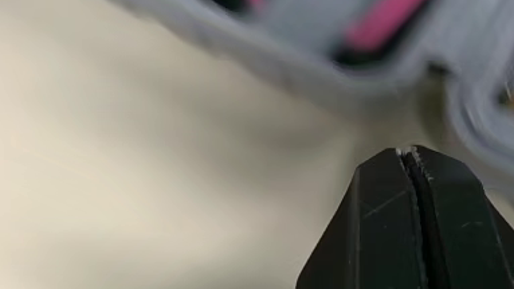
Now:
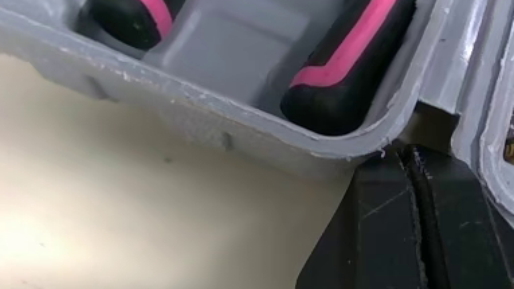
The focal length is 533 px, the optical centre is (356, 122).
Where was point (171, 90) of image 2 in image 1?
[252, 38]
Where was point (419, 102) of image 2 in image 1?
[430, 59]
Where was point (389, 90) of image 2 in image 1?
[410, 51]
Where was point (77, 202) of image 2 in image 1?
[184, 115]
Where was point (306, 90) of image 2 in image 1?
[347, 46]
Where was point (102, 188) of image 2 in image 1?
[202, 108]
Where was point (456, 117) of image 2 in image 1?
[458, 71]
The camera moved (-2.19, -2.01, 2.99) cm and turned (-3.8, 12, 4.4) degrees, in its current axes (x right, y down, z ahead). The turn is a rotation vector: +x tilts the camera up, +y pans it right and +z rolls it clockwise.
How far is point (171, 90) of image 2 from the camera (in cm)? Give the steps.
Match in image 1: (252, 38)
Lens distortion: small
Corrected for the turn = (252, 38) rotated by (3.8, -12, -4.4) degrees = (119, 8)
Disparity in y = 8 - 90 = -82 px
Pixels from centre = 8 - 122 = -114 px
Depth = (focal length × move down - pixels from centre × move ahead) / disparity = (533 × (-2.01) - (-114) × 2.99) / (-82) = (-1071.33 - (-340.86)) / (-82) = -730.47 / (-82) = 8.9 cm
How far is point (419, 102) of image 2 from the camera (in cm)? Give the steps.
Match in image 1: (430, 59)
Lens distortion: small
Corrected for the turn = (430, 59) rotated by (3.8, -12, -4.4) degrees = (312, 22)
Disparity in x = 312 - 419 = -107 px
Pixels from centre = 312 - 356 = -44 px
Depth = (focal length × move right - pixels from centre × move ahead) / disparity = (533 × (-2.19) - (-44) × 2.99) / (-107) = (-1167.27 - (-131.56)) / (-107) = -1035.71 / (-107) = 9.7 cm
